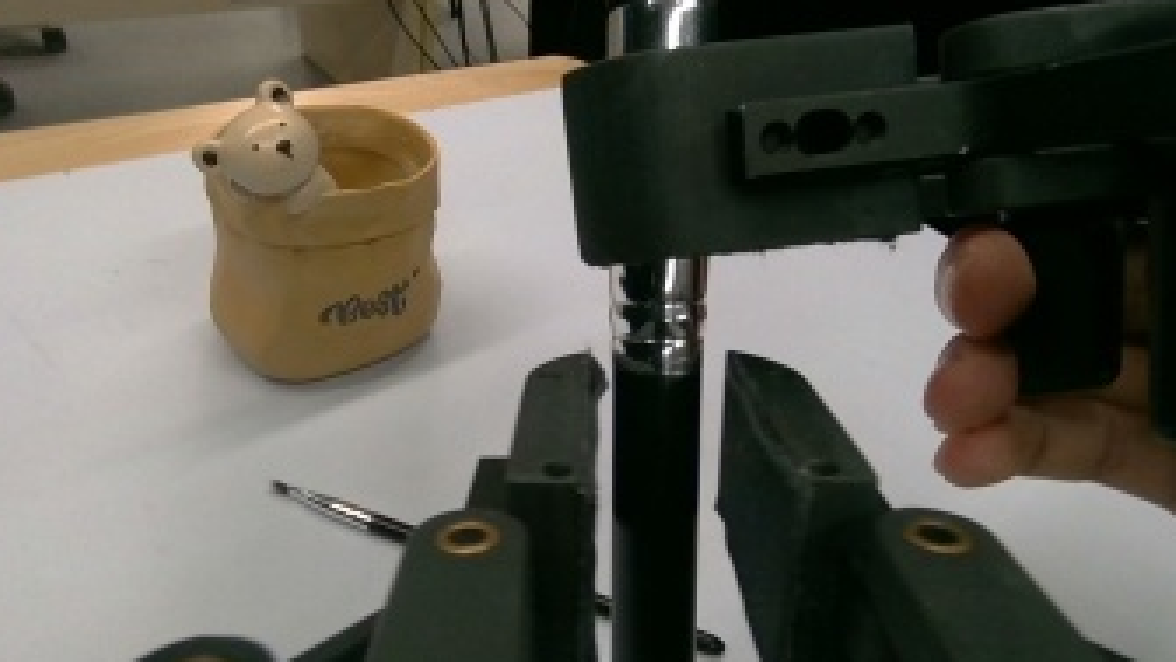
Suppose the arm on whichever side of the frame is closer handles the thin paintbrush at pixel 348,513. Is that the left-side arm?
yes
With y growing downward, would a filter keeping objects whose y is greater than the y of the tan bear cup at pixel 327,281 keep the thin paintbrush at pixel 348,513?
yes
